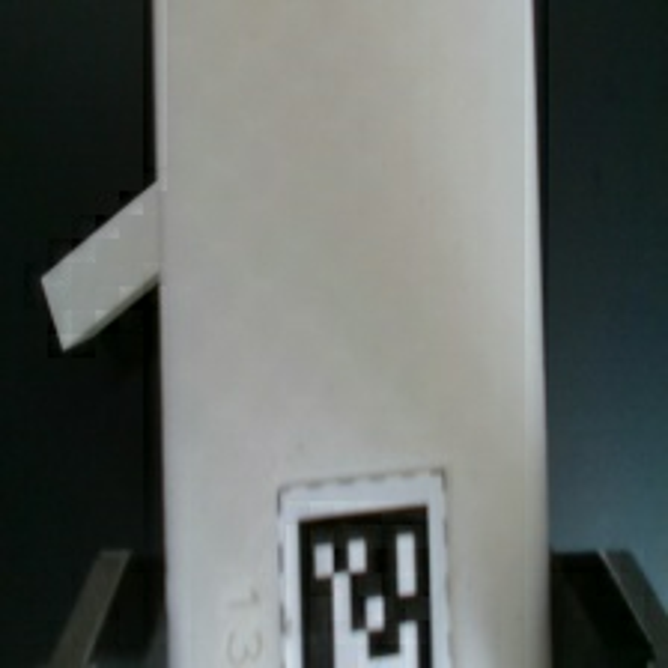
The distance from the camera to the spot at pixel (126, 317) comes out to 0.240 m.
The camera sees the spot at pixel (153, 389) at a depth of 0.244 m.
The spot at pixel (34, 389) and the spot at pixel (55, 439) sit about 0.018 m from each other.
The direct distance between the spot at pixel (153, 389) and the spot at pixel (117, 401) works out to 0.018 m.
